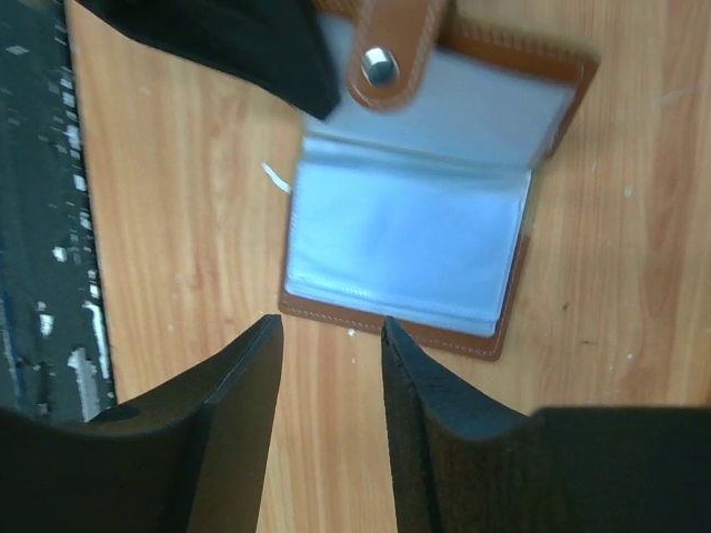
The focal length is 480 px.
Q1. Which lies at the greater depth: the spot at pixel (x=378, y=384) or the spot at pixel (x=704, y=273)?
A1. My answer is the spot at pixel (x=378, y=384).

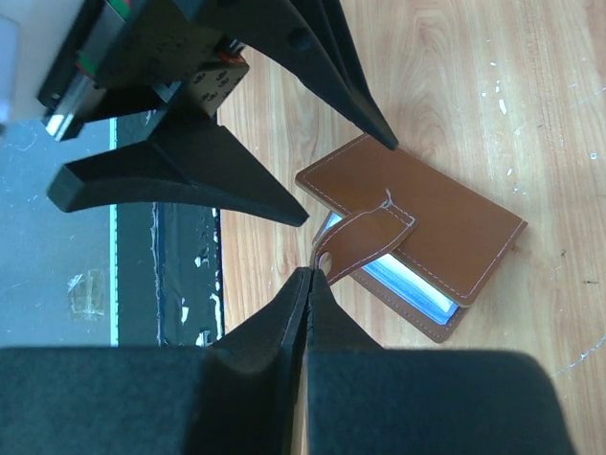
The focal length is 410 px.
Q2. Which lies at the greater depth: the spot at pixel (x=253, y=273) or the spot at pixel (x=125, y=325)?
A2. My answer is the spot at pixel (x=125, y=325).

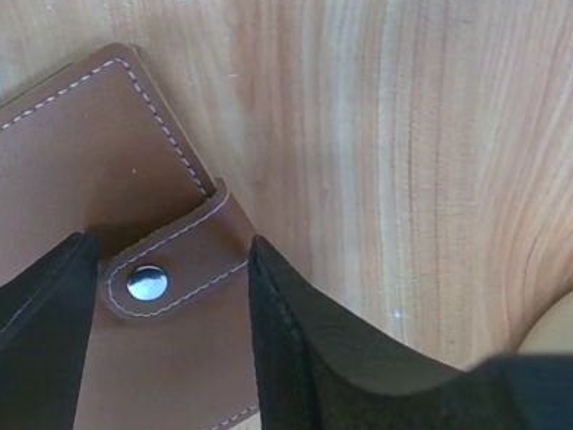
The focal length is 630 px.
Q3. Which lies at the greater depth: the spot at pixel (x=332, y=269) or the spot at pixel (x=136, y=283)?
A3. My answer is the spot at pixel (x=332, y=269).

